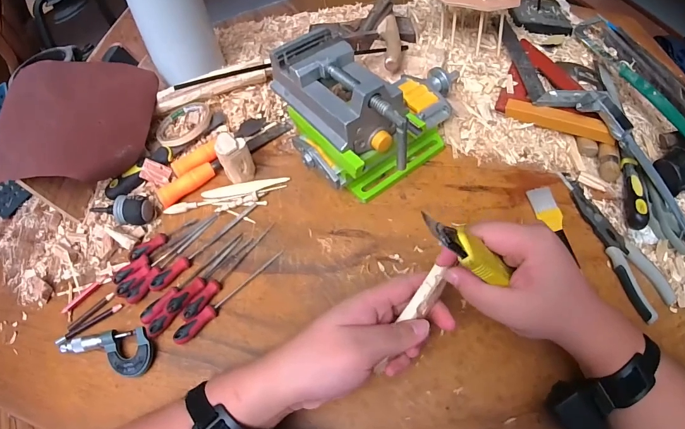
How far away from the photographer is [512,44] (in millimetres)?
547

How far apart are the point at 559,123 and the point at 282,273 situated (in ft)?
1.261

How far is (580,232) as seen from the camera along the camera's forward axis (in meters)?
0.375

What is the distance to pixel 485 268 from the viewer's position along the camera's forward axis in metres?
0.247

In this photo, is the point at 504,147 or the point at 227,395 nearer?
the point at 227,395

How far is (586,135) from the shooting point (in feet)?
1.384

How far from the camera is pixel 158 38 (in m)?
0.485

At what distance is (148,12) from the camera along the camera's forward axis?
0.450 meters

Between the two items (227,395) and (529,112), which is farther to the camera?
(529,112)

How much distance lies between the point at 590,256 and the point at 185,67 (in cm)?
60.4

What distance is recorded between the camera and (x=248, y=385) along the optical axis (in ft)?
0.826

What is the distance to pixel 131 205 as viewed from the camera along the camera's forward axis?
419 millimetres

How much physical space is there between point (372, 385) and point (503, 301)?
0.469 ft

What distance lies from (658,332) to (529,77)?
0.372m

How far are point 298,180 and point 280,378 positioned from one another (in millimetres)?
263

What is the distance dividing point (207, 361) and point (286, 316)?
9.2 cm

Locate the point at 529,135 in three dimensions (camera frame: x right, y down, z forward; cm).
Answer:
(24.3, -9.9, 45.6)

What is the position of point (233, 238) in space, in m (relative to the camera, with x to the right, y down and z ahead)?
(-0.121, 0.027, 0.421)

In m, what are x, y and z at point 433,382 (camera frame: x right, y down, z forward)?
(0.081, 0.151, 0.319)

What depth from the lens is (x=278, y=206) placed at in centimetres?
44.1
